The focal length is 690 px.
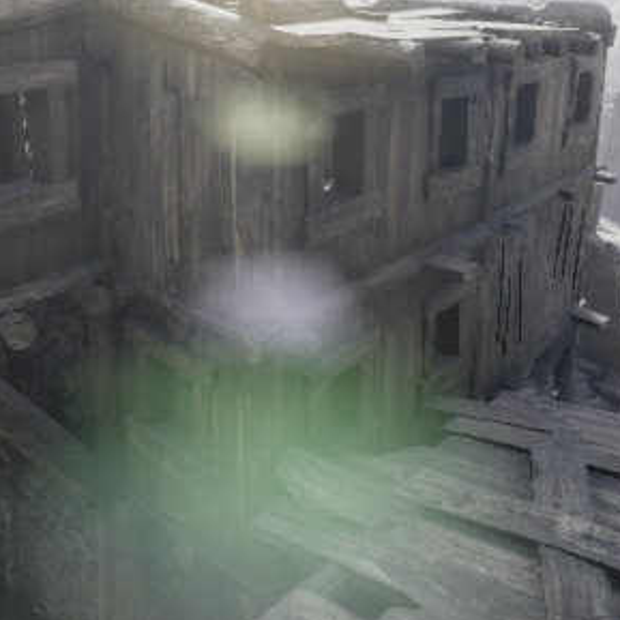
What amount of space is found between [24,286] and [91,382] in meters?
1.76

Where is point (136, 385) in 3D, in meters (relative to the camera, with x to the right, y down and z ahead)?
(-1.99, 0.79, 7.89)

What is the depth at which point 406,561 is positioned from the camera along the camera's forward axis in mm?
6063

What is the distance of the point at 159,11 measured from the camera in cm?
607

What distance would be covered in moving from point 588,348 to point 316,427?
14879 mm

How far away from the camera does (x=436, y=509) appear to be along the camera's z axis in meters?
6.63

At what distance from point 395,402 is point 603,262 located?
12.6 meters

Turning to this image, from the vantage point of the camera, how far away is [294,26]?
5.25 metres

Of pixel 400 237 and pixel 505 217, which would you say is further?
pixel 505 217

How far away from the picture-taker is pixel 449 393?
10148mm

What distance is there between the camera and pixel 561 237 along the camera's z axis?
12.2 metres

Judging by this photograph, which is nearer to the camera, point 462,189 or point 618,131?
point 462,189

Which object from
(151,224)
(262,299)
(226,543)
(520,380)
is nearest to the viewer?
(262,299)

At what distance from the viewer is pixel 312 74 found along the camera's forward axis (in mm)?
6083

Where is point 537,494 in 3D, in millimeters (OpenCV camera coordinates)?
(2032, 1596, 6687)

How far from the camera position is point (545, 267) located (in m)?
12.1

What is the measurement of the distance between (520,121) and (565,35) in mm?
3207

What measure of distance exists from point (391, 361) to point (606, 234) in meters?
28.3

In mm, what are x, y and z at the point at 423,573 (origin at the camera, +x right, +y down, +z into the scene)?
(878, 2027, 5914)

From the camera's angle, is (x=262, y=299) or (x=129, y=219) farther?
(x=129, y=219)

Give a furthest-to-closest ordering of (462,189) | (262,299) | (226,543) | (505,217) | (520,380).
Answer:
1. (520,380)
2. (505,217)
3. (462,189)
4. (226,543)
5. (262,299)

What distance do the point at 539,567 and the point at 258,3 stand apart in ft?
16.8

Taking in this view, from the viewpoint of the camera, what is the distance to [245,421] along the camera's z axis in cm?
687
